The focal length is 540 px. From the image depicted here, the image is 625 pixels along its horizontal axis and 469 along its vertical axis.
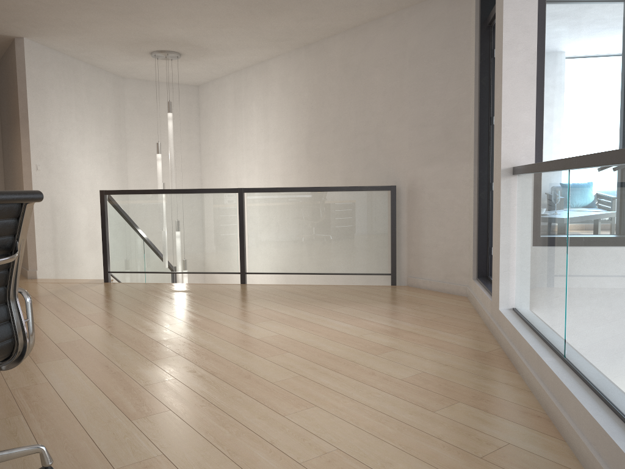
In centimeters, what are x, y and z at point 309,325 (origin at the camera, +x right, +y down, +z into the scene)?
(-2, 66, 390)

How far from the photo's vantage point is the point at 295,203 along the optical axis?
554 centimetres

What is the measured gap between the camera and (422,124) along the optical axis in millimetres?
5140

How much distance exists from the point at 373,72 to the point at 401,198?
1.36m

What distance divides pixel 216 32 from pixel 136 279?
3038mm

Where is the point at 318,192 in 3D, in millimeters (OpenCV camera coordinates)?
(65, -430, 5491)

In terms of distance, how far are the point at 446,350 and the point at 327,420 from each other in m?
1.21

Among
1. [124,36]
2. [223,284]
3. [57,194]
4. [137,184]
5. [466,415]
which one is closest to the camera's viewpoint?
[466,415]

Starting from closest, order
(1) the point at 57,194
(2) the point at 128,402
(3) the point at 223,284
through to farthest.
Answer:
(2) the point at 128,402
(3) the point at 223,284
(1) the point at 57,194

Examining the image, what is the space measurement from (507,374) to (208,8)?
165 inches

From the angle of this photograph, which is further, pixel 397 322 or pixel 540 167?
pixel 397 322

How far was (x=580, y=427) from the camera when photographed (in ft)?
6.44

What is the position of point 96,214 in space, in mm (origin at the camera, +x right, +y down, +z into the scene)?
(-2975, -274, 7463)

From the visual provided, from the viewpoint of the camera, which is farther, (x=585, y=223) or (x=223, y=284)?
(x=223, y=284)

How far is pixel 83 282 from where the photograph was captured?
5.91 metres

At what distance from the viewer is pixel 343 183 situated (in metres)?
6.12

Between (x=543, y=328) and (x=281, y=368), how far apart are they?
139 centimetres

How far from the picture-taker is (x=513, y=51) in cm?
330

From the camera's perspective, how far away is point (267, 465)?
1.94 m

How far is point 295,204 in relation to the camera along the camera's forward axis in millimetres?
5536

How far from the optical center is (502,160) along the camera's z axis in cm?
337

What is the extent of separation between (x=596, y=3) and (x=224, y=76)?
19.1 feet

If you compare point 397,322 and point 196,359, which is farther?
point 397,322
